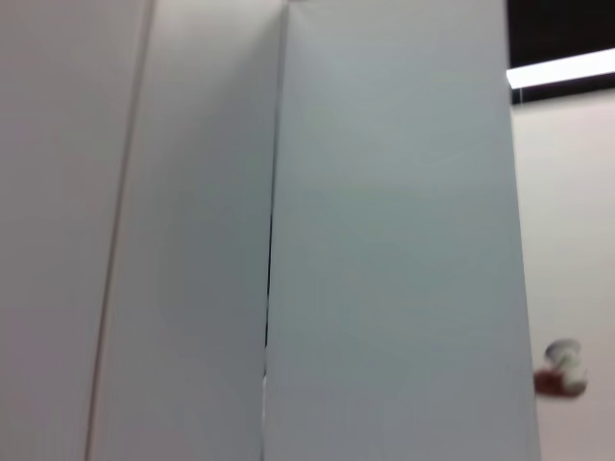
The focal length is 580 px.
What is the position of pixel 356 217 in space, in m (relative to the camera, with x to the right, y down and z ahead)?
(0.082, -0.023, 0.859)

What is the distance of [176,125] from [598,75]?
218.9cm

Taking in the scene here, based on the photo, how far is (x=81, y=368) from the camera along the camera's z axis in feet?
1.830

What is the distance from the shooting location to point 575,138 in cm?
235.1

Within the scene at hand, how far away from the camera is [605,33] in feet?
8.694

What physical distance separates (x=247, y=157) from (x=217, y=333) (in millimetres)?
250

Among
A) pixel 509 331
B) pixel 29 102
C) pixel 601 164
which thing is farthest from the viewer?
pixel 601 164

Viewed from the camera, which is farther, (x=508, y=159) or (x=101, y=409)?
(x=508, y=159)

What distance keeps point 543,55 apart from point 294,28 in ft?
7.207

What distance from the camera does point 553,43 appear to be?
2.731 meters

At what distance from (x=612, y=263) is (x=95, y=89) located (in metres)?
2.169

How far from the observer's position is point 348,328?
84.3cm

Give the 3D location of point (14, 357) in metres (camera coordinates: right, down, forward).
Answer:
(-0.240, 0.105, 0.495)

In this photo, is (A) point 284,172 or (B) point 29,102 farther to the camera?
(A) point 284,172

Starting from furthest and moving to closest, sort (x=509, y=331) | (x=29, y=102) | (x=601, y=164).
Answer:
(x=601, y=164) > (x=509, y=331) > (x=29, y=102)

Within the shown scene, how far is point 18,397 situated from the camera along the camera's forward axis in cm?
49.6

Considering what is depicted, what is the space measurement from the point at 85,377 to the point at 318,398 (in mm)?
380

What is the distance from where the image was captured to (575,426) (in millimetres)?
2365

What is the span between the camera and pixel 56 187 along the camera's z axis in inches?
21.21

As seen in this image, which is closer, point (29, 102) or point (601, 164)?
point (29, 102)

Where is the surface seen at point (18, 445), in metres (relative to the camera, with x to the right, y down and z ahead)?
(-0.235, 0.177, 0.492)

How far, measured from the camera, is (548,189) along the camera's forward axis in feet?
7.732

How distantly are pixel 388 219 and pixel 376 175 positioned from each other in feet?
0.227
